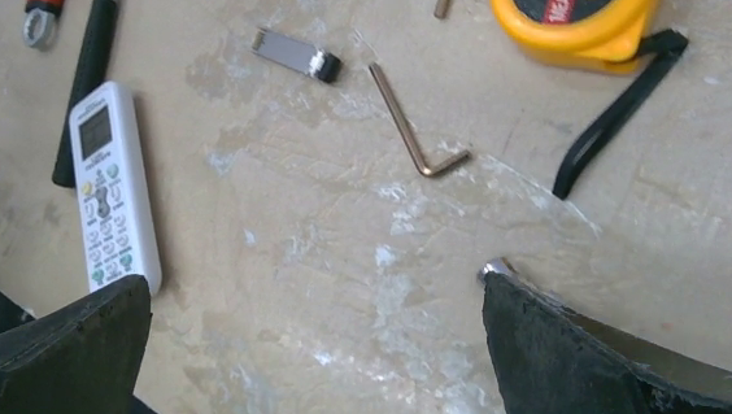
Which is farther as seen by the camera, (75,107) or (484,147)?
(75,107)

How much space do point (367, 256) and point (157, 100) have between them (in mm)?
174

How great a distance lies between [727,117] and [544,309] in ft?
0.387

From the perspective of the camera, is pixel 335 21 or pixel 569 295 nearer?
pixel 569 295

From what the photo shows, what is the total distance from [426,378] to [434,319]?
0.023 meters

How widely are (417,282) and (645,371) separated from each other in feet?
0.492

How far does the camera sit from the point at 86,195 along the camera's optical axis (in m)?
0.320

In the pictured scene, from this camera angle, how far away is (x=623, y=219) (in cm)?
19.8

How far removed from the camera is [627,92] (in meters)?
0.199

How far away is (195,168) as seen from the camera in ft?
1.003

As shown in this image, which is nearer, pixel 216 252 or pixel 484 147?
pixel 484 147

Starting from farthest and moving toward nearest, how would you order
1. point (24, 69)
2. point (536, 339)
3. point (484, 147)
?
point (24, 69) > point (484, 147) > point (536, 339)

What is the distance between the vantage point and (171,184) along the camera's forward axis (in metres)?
0.314

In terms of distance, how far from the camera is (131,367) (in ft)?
0.421

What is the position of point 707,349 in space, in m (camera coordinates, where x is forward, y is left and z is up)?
(0.183, -0.105, -0.044)

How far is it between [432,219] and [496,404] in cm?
7.3

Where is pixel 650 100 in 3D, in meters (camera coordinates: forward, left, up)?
(0.197, -0.096, 0.036)

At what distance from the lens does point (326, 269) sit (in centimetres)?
25.6

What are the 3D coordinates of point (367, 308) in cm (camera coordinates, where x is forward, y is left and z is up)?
(24.3, 0.0, -4.3)

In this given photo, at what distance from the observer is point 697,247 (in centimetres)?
18.7

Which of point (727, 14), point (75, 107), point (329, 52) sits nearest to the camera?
point (727, 14)

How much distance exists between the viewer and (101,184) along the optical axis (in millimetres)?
313
